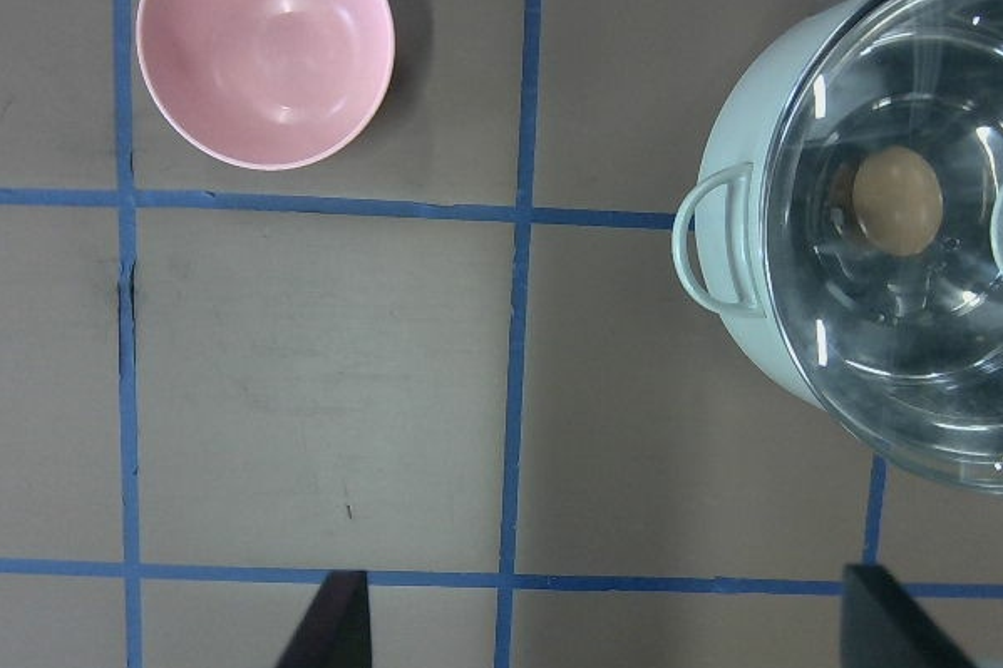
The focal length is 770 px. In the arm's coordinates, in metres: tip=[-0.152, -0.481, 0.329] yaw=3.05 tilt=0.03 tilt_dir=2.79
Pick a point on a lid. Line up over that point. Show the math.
Lid: pixel (926, 334)
Where the gripper would land: (544, 340)
Offset right in the image ≈ 0.215 m
Offset up in the image ≈ 0.008 m
Image right, in the arm's axes = (cos(yaw), sin(yaw)) = (cos(3.05), sin(3.05)) = (-0.996, 0.091)
Image up, in the arm's axes = (-sin(yaw), cos(yaw)) = (-0.091, -0.996)
Move = offset right × image right + offset up × image up = 0.215 × (-0.996, 0.091) + 0.008 × (-0.091, -0.996) = (-0.215, 0.012) m
Target = tip + move = (-0.152, -0.481) + (-0.215, 0.012) = (-0.367, -0.469) m
Distance to move = √((-0.215)² + 0.012²) = 0.215 m
Lined up before moving (within 0.02 m)? 0.215 ≥ 0.02, so no
